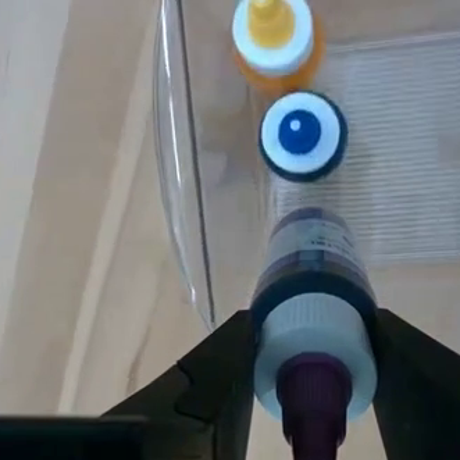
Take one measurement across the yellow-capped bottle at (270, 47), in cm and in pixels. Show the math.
Physical size ≈ 3.2 cm
Endpoints: (235, 47), (323, 47)
Size in the image = 323 − 235 = 88 px
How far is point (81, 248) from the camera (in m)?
0.278
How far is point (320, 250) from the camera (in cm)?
12.0
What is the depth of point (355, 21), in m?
0.241
